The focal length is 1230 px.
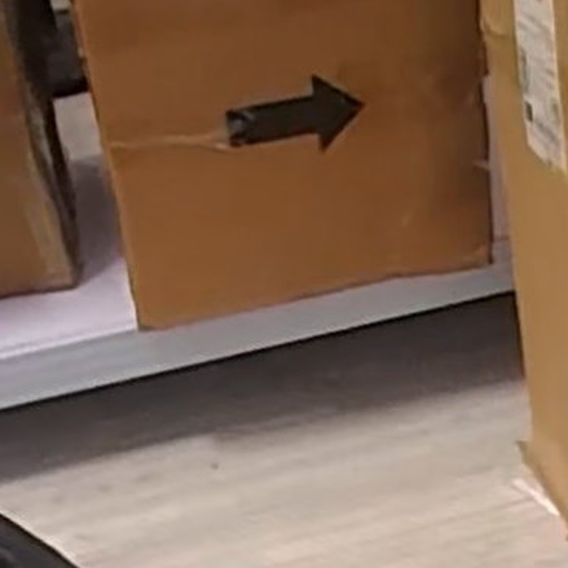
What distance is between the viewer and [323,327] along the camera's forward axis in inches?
42.11

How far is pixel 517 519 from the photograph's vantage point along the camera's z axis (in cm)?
99.0

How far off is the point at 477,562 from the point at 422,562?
0.142ft

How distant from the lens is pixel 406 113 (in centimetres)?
96.8

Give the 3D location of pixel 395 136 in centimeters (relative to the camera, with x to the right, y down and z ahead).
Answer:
(9.0, -11.8, 97.6)

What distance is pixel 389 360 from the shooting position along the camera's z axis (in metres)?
1.157

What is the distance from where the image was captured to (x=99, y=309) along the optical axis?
1071mm

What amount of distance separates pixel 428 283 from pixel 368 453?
0.523ft

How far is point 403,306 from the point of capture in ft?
3.540

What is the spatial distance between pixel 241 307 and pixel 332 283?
0.258 ft

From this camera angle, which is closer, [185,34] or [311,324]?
[185,34]

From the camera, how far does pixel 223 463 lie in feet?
3.556

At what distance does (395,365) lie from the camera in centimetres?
115.7

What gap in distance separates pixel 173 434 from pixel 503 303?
328mm

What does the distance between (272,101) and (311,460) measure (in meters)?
0.325

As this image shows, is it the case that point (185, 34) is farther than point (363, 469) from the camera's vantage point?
No

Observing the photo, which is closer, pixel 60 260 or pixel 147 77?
pixel 147 77

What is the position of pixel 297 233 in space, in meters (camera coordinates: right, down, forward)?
(0.011, -0.041, 0.996)

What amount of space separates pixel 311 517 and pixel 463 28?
0.418 m

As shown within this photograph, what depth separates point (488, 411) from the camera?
3.657 ft

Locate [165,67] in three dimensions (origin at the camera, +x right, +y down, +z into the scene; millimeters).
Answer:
(-89, -164, 925)
